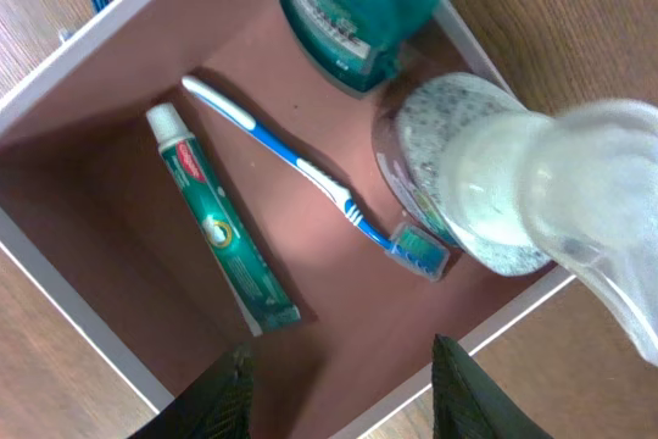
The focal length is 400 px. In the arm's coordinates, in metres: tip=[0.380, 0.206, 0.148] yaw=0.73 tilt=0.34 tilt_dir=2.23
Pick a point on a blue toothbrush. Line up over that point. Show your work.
Blue toothbrush: pixel (291, 157)
Spot straight below the gripper: (323, 251)
Offset right in the image ≈ -0.019 m
Offset up in the image ≈ 0.057 m
Image right, in the arm's axes = (cos(yaw), sin(yaw)) = (cos(0.73), sin(0.73)) = (0.745, 0.667)
Image up, in the arm's axes = (-sin(yaw), cos(yaw)) = (-0.667, 0.745)
Move = offset right × image right + offset up × image up = -0.019 × (0.745, 0.667) + 0.057 × (-0.667, 0.745) = (-0.052, 0.030) m
Target = tip + move = (0.380, 0.206) + (-0.052, 0.030) = (0.328, 0.236) m
Length of the move = √((-0.052)² + 0.030²) = 0.060 m
Lined up to begin with (within 0.02 m)? 0.060 ≥ 0.02, so no
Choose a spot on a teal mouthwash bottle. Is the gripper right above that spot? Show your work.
Teal mouthwash bottle: pixel (344, 29)
Spot straight below the gripper: (323, 251)
Offset right in the image ≈ 0.006 m
Offset up in the image ≈ 0.097 m
Image right, in the arm's axes = (cos(yaw), sin(yaw)) = (cos(0.73), sin(0.73)) = (0.745, 0.667)
Image up, in the arm's axes = (-sin(yaw), cos(yaw)) = (-0.667, 0.745)
Move = offset right × image right + offset up × image up = 0.006 × (0.745, 0.667) + 0.097 × (-0.667, 0.745) = (-0.060, 0.076) m
Target = tip + move = (0.380, 0.206) + (-0.060, 0.076) = (0.320, 0.282) m
Length of the move = √((-0.060)² + 0.076²) = 0.097 m
Lined up (within 0.02 m)? 0.097 ≥ 0.02, so no
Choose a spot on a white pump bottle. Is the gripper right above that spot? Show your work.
White pump bottle: pixel (491, 183)
Spot straight below the gripper: (323, 251)
Offset right in the image ≈ 0.048 m
Offset up in the image ≈ 0.043 m
Image right, in the arm's axes = (cos(yaw), sin(yaw)) = (cos(0.73), sin(0.73)) = (0.745, 0.667)
Image up, in the arm's axes = (-sin(yaw), cos(yaw)) = (-0.667, 0.745)
Move = offset right × image right + offset up × image up = 0.048 × (0.745, 0.667) + 0.043 × (-0.667, 0.745) = (0.007, 0.064) m
Target = tip + move = (0.380, 0.206) + (0.007, 0.064) = (0.387, 0.270) m
Length of the move = √(0.007² + 0.064²) = 0.064 m
Lined up (within 0.02 m)? 0.064 ≥ 0.02, so no
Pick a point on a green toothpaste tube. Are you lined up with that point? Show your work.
Green toothpaste tube: pixel (221, 229)
Spot straight below the gripper: (323, 251)
Offset right in the image ≈ -0.059 m
Offset up in the image ≈ 0.015 m
Image right, in the arm's axes = (cos(yaw), sin(yaw)) = (cos(0.73), sin(0.73)) = (0.745, 0.667)
Image up, in the arm's axes = (-sin(yaw), cos(yaw)) = (-0.667, 0.745)
Move = offset right × image right + offset up × image up = -0.059 × (0.745, 0.667) + 0.015 × (-0.667, 0.745) = (-0.054, -0.028) m
Target = tip + move = (0.380, 0.206) + (-0.054, -0.028) = (0.326, 0.178) m
Length of the move = √((-0.054)² + (-0.028)²) = 0.061 m
Lined up (within 0.02 m)? 0.061 ≥ 0.02, so no
